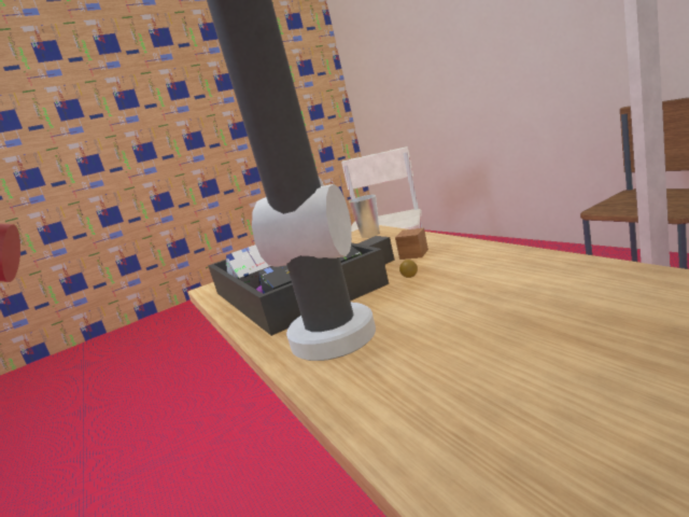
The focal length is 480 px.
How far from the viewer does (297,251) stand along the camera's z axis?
689 millimetres

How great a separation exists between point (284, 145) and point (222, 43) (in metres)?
0.152

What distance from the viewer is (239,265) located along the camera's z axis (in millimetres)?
1056

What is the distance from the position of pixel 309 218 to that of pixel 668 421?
462 millimetres

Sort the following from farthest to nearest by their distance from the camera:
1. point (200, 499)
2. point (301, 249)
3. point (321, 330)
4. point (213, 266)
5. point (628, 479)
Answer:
point (200, 499), point (213, 266), point (321, 330), point (301, 249), point (628, 479)

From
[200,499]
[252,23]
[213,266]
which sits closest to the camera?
[252,23]

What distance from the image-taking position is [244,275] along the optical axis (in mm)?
1040

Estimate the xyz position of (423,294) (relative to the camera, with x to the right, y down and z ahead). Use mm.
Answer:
(143, 65, 868)

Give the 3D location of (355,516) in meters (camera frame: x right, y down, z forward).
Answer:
(0.033, 0.760, 1.413)

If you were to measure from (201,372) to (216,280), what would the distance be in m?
1.637

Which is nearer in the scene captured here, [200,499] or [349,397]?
[349,397]

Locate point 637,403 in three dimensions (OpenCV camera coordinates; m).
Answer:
(0.291, 0.144, 0.476)

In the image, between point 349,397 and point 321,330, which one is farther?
point 321,330

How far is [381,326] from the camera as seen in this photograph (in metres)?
0.781

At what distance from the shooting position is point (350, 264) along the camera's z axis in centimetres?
91.0

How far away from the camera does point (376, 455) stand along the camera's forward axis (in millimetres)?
494

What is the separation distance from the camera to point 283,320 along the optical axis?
859mm

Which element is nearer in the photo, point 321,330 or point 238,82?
point 238,82

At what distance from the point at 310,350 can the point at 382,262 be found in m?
0.294

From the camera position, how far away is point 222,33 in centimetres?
61.6

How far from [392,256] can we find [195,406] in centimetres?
157.6

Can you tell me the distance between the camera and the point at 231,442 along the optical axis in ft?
6.275

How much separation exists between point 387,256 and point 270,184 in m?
0.468
